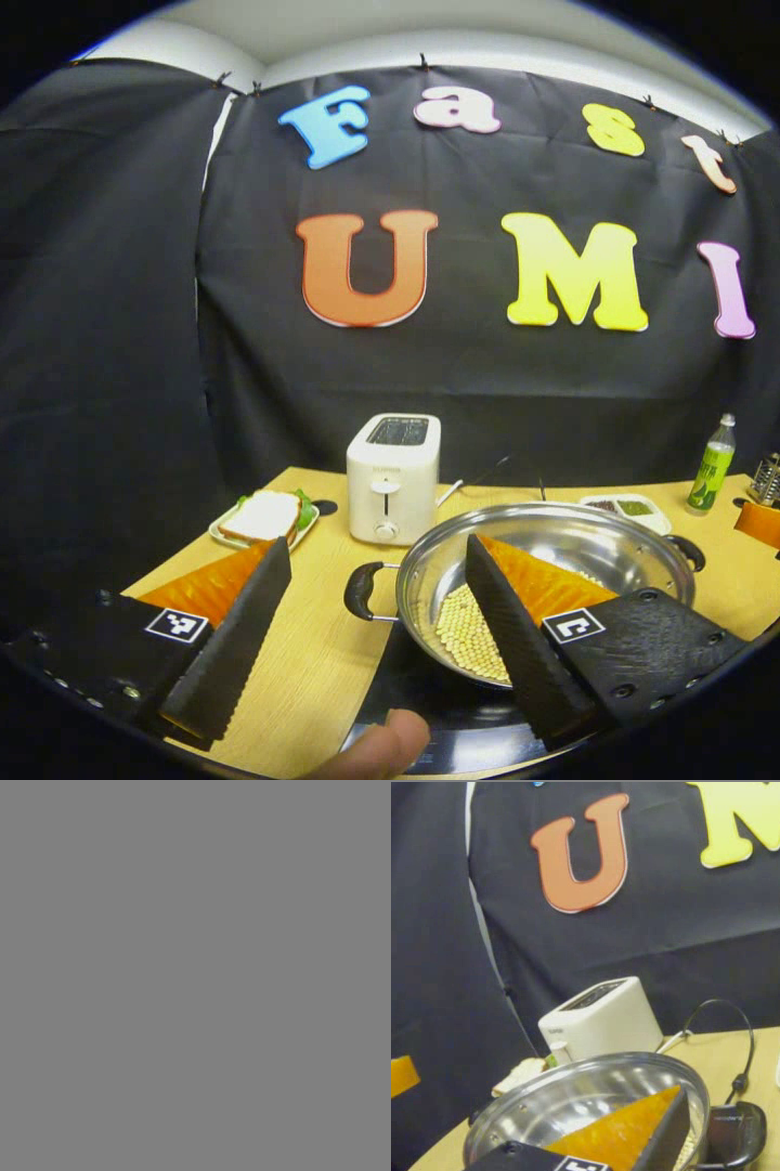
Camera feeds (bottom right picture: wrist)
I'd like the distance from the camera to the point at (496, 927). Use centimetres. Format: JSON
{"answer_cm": 99.9}

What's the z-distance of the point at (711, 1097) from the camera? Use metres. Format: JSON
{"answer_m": 0.407}

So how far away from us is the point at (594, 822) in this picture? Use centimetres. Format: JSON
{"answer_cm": 77.2}

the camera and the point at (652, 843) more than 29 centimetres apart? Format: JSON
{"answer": true}

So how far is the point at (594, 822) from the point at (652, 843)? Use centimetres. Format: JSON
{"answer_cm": 18.7}

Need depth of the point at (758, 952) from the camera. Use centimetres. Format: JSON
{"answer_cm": 61.5}

